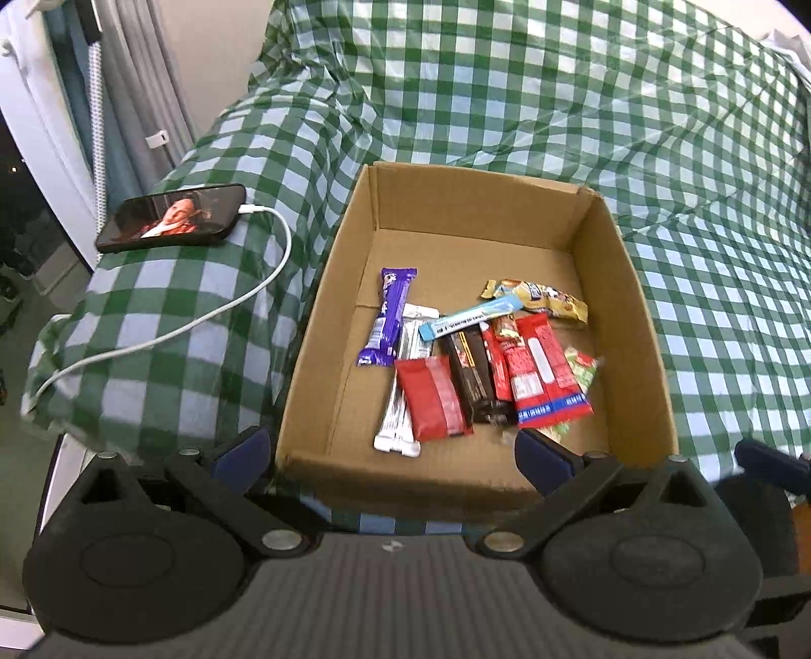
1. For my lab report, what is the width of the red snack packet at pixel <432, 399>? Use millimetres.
46mm
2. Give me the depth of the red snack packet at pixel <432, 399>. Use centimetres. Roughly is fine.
33cm
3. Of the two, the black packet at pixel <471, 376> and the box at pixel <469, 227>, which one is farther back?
The box
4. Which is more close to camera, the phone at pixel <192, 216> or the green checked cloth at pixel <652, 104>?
The phone
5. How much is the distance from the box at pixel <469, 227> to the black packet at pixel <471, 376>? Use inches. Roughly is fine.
8in
